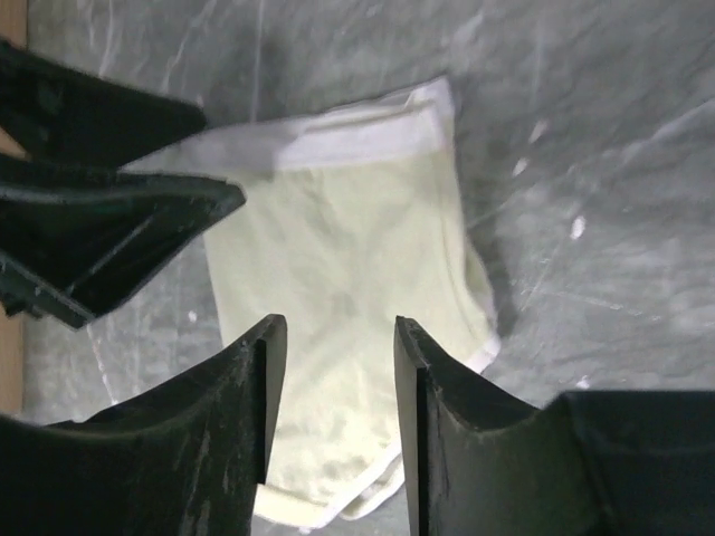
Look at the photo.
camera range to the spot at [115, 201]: 17.8 cm
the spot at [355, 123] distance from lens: 20.9 cm
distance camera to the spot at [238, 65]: 22.8 cm
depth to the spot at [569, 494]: 3.8 cm
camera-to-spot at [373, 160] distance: 21.1 cm
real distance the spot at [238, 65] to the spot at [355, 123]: 6.7 cm
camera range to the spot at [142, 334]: 33.6 cm
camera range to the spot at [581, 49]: 16.3 cm
